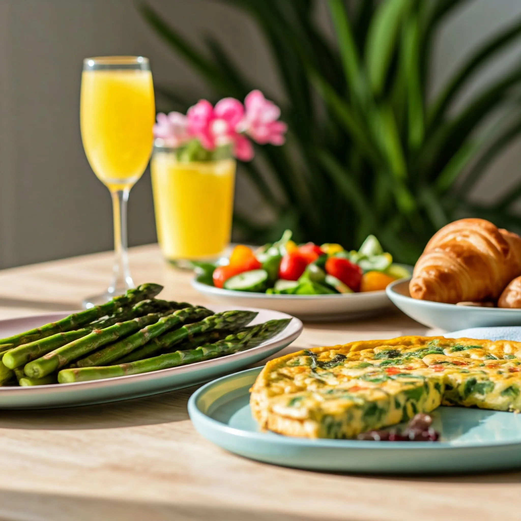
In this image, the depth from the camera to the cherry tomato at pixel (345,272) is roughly one hundred eleven centimetres.
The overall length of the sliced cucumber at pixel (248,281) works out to four centimetres.
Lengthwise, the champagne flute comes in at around twenty-three centimetres.
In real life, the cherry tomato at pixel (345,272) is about four centimetres long.
